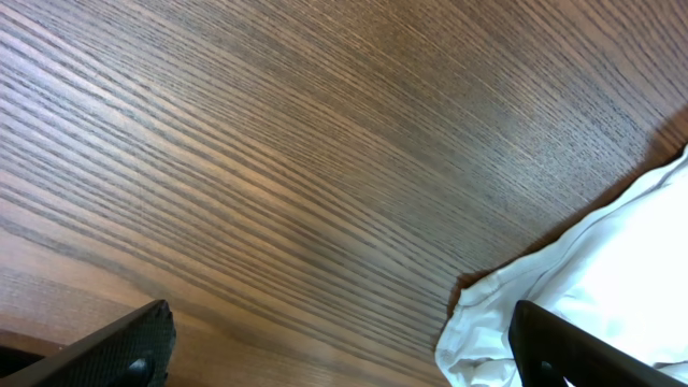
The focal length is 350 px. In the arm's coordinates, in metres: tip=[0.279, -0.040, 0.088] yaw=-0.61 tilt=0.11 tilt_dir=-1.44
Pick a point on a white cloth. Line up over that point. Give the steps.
White cloth: at (605, 277)
Going straight down, the gripper lands at: (329, 160)
Gap right in the image ≈ 0.182 m
Gap up in the image ≈ -0.085 m
Image right, in the arm's axes = (cos(yaw), sin(yaw)) = (cos(-0.61), sin(-0.61)) = (0.820, -0.573)
Image up, in the arm's axes = (-sin(yaw), cos(yaw)) = (0.573, 0.820)
Move = gap right · image right + gap up · image up = 0.182 · (0.820, -0.573) + (-0.085) · (0.573, 0.820) = (0.101, -0.174) m
New position = tip + move = (0.279, -0.040) + (0.101, -0.174) = (0.380, -0.214) m
Length of the move = √(0.101² + (-0.174)²) = 0.201 m
Lined up before the move (within 0.02 m)? 0.201 ≥ 0.02, so no
